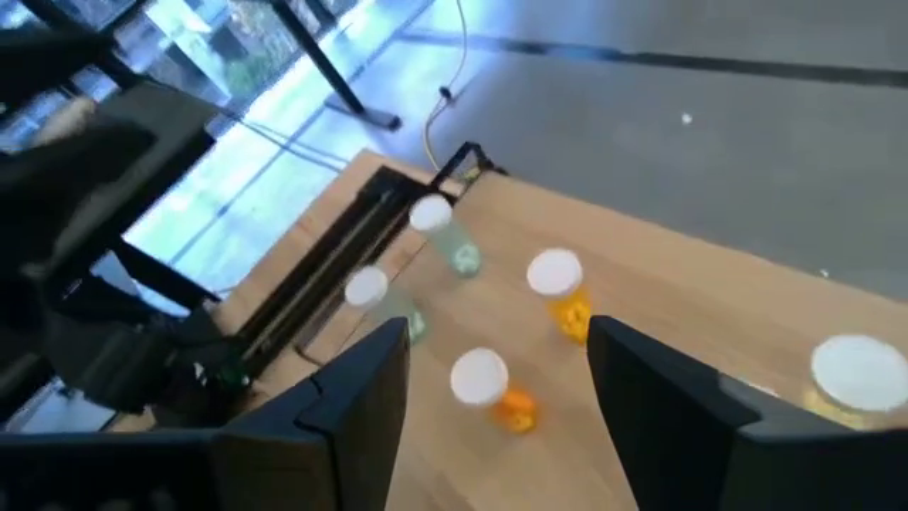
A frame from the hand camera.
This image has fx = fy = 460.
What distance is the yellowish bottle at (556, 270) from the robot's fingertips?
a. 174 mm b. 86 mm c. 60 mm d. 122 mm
d
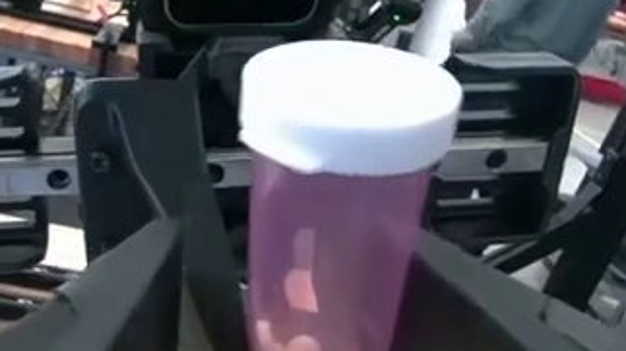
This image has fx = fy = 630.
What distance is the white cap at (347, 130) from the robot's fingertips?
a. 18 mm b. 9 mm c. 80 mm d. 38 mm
d
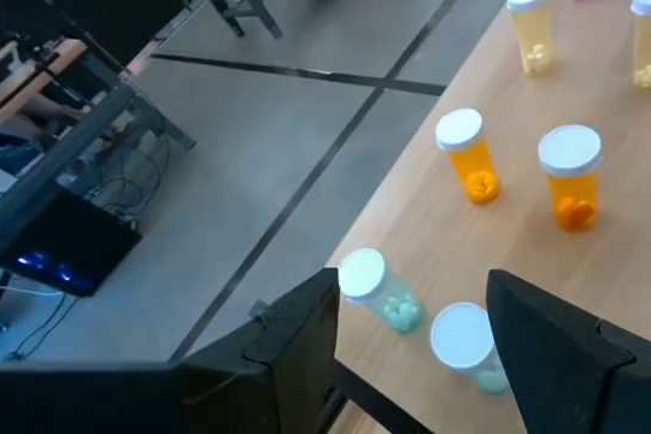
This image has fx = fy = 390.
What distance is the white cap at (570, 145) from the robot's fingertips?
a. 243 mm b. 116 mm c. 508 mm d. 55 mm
b
